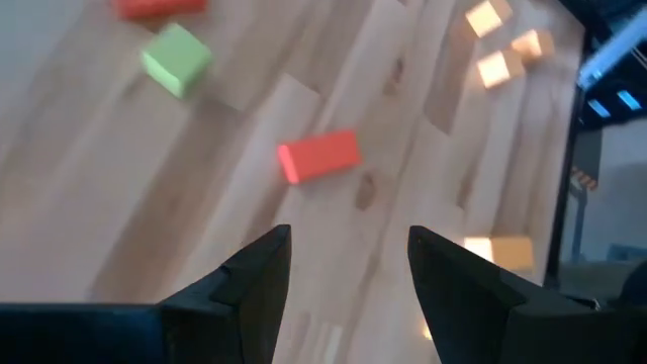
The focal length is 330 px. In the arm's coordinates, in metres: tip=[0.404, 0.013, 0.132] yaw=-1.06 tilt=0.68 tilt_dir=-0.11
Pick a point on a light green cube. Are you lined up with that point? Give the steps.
Light green cube: at (176, 57)
Where the gripper would land if it went straight down: (257, 245)
Error right in the image ≈ -0.063 m
Error up in the image ≈ 0.117 m
Image right, in the arm's axes = (cos(yaw), sin(yaw)) = (cos(-1.06), sin(-1.06)) = (0.489, -0.872)
Image up, in the arm's axes = (-sin(yaw), cos(yaw)) = (0.872, 0.489)
Move = error right * image right + error up * image up = -0.063 * (0.489, -0.872) + 0.117 * (0.872, 0.489) = (0.071, 0.112) m
New position = tip + move = (0.404, 0.013) + (0.071, 0.112) = (0.475, 0.125) m
Distance to move = sqrt(0.071^2 + 0.112^2) = 0.133 m
Lined up (within 0.02 m)? 0.133 >= 0.02, so no
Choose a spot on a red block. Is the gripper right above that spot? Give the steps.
Red block: at (321, 155)
Where the gripper would land if it went straight down: (257, 245)
Error right in the image ≈ 0.045 m
Error up in the image ≈ 0.069 m
Image right, in the arm's axes = (cos(yaw), sin(yaw)) = (cos(-1.06), sin(-1.06)) = (0.489, -0.872)
Image up, in the arm's axes = (-sin(yaw), cos(yaw)) = (0.872, 0.489)
Move = error right * image right + error up * image up = 0.045 * (0.489, -0.872) + 0.069 * (0.872, 0.489) = (0.082, -0.005) m
New position = tip + move = (0.404, 0.013) + (0.082, -0.005) = (0.486, 0.008) m
Distance to move = sqrt(0.082^2 + (-0.005)^2) = 0.082 m
Lined up (within 0.02 m)? 0.082 >= 0.02, so no
